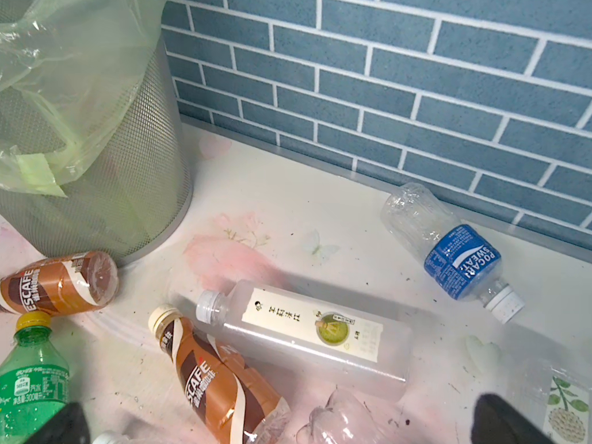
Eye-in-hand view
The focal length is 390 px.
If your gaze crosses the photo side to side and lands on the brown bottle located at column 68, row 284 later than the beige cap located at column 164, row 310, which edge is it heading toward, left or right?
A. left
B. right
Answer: A
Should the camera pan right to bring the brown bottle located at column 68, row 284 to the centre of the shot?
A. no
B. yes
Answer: A
